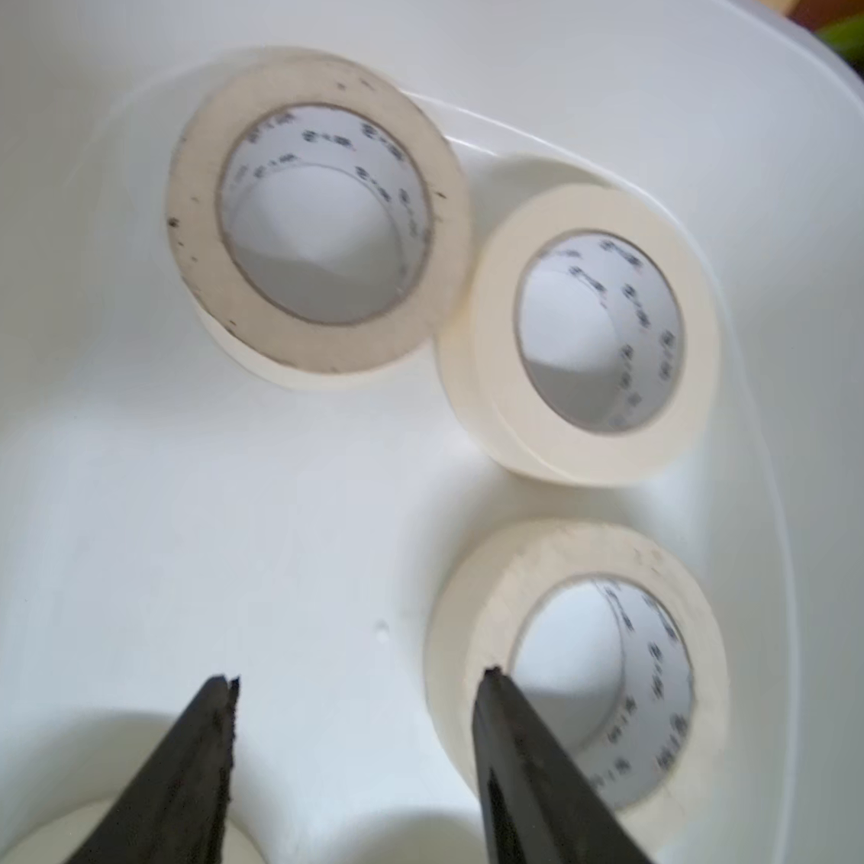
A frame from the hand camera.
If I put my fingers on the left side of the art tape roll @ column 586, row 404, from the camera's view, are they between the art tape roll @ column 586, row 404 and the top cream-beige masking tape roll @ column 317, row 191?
yes
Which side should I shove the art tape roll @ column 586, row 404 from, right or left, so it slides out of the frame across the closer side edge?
left
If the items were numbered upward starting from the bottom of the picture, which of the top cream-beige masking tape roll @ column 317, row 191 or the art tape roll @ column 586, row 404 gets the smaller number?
the art tape roll
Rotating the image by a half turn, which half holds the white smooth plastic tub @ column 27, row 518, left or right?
right
